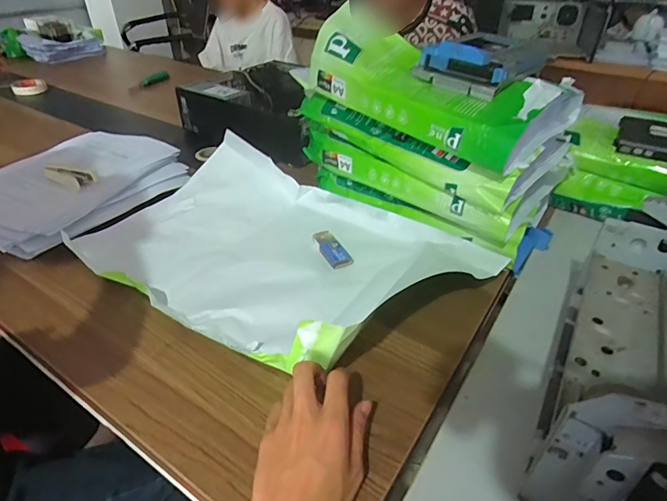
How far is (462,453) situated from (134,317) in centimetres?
40.6

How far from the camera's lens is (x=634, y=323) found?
416 mm

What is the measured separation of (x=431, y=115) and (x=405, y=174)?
0.10 m

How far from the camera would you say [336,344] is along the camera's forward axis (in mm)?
380

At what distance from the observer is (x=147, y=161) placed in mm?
783

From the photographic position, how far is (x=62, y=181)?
26.67 inches

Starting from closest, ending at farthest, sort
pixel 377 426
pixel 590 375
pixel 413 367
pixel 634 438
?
pixel 634 438 → pixel 590 375 → pixel 377 426 → pixel 413 367

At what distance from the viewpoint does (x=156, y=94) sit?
1.33 meters

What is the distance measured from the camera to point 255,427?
0.41 m

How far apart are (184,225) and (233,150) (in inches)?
6.34

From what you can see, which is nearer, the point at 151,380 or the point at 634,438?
the point at 634,438

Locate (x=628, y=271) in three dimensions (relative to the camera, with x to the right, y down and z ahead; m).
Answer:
(0.334, 0.024, 0.486)

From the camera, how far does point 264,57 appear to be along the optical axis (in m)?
1.75

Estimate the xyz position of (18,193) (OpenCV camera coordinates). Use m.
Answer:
(-0.482, -0.086, 0.657)

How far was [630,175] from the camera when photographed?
69.0 centimetres

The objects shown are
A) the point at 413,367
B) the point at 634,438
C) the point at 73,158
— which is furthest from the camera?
the point at 73,158

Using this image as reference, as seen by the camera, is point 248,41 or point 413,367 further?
point 248,41

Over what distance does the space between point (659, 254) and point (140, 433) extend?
0.57 metres

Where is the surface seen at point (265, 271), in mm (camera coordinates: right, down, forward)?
(-95, 29, 597)

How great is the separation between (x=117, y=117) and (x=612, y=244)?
1.43m

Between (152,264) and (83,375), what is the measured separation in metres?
0.19

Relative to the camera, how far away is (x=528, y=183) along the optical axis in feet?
2.02

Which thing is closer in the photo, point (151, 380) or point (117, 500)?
point (151, 380)
